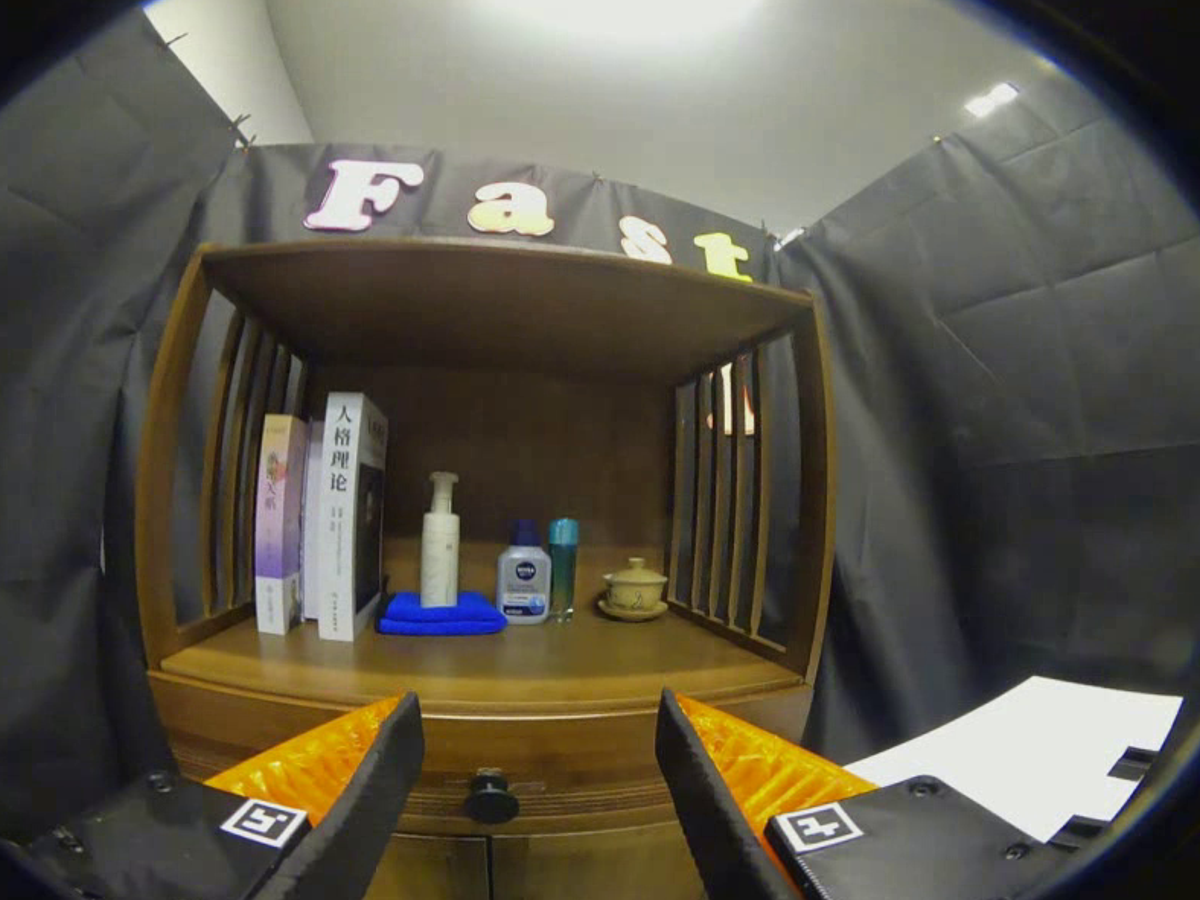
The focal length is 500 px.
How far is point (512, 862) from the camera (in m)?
0.289
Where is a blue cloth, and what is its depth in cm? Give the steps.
Pixel: (472, 617)
Endpoints: (382, 614), (501, 614)
Size in the image = 501 - 382 = 119 px
Actual size: about 12.4 cm
Distance from the camera = focal length * actual size / size in the image = 500 * 12.4 / 119 = 52.1 cm
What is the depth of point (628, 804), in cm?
31.2
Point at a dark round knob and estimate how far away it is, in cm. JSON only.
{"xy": [486, 804], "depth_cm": 26.1}
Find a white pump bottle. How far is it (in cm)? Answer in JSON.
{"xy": [439, 523], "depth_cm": 55.5}
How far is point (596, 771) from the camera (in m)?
0.312
